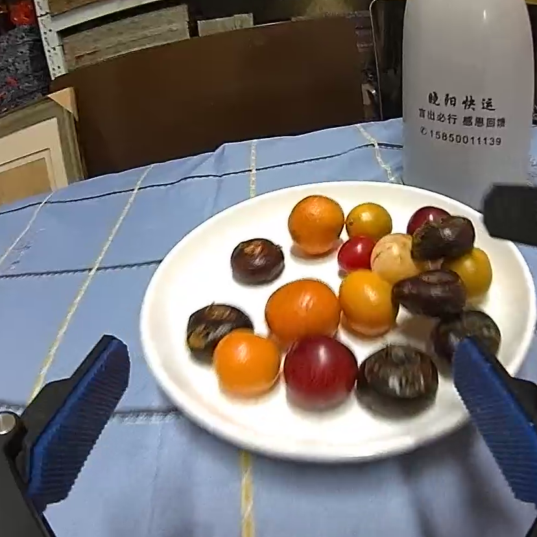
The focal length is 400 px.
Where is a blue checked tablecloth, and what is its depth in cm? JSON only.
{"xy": [35, 256], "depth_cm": 39.1}
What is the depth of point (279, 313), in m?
0.225
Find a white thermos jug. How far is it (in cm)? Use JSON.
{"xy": [467, 61], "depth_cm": 29.4}
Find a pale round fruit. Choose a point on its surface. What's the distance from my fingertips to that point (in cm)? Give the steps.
Where the fingertips would meet: at (289, 333), depth ~ 13.1 cm
Pale round fruit: at (393, 256), depth ~ 24.9 cm
Ahead = object depth - fingertip depth = 24.9 - 13.1 = 11.8 cm
Right of the fingertips ~ 6.6 cm
Down from the fingertips ~ -1.7 cm
Straight-line distance = sqrt(ahead**2 + right**2 + down**2) = sqrt(11.8**2 + 6.6**2 + (-1.7)**2) = 13.6 cm
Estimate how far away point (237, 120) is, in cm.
108.5
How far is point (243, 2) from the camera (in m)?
1.027
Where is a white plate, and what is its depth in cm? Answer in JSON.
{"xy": [510, 269], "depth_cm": 24.1}
